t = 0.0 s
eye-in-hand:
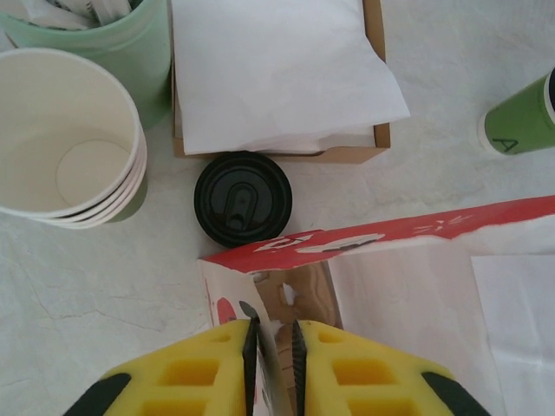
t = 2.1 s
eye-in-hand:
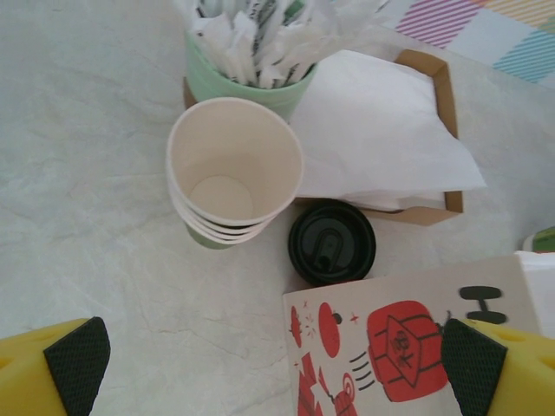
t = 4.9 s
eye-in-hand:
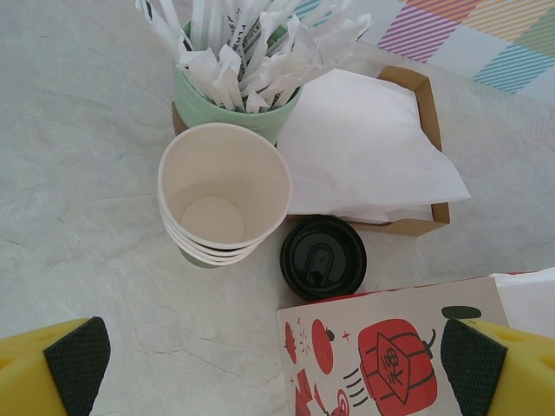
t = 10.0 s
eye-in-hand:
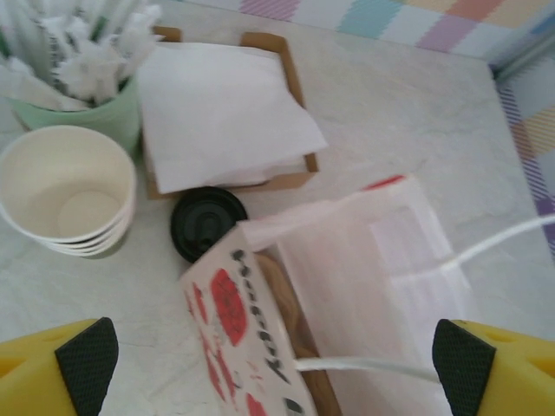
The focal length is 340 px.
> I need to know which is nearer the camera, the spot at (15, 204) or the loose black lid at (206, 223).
the spot at (15, 204)
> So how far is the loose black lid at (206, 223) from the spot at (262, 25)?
Around 13.9in, point to point.
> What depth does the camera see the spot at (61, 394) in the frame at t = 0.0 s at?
I'd say 11.3in.
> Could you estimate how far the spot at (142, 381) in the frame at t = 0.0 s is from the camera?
Depth: 2.4in.
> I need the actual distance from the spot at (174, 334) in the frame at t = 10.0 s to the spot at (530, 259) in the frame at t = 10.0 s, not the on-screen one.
The distance is about 23.8in.
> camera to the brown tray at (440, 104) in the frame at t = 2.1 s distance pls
Estimated at 17.2in.
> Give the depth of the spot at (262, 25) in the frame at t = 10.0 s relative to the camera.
Estimated at 21.6in.
